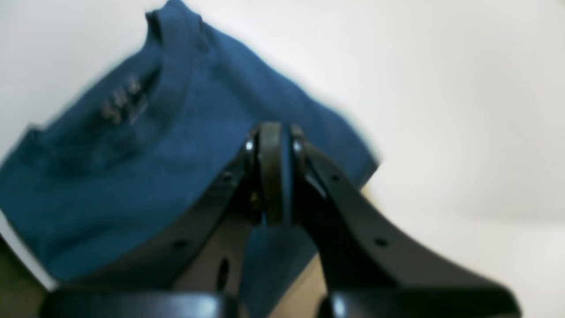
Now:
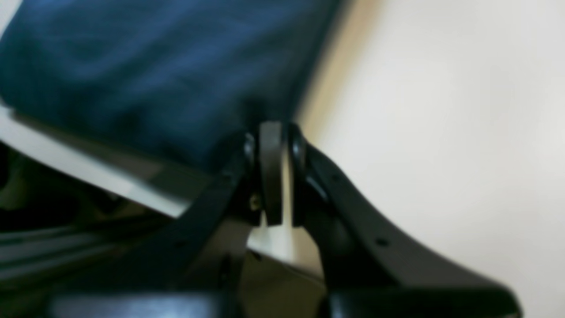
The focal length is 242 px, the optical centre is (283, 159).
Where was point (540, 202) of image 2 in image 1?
out of view
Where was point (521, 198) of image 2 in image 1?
out of view
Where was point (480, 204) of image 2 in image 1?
out of view
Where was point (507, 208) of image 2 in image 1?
out of view
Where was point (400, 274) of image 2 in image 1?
on the gripper
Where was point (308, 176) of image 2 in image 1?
on the gripper
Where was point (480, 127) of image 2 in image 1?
out of view
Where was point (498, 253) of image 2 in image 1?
out of view
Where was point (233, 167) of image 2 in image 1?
on the gripper
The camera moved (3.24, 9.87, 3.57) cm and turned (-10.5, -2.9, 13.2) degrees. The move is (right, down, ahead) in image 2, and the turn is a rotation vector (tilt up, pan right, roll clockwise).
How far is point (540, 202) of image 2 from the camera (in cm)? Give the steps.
Same point in image 1: out of view, so can't triangulate
Depth by eye ≈ 13.4 cm
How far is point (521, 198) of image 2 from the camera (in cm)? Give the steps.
Same point in image 1: out of view, so can't triangulate
Depth by eye ≈ 13.4 cm
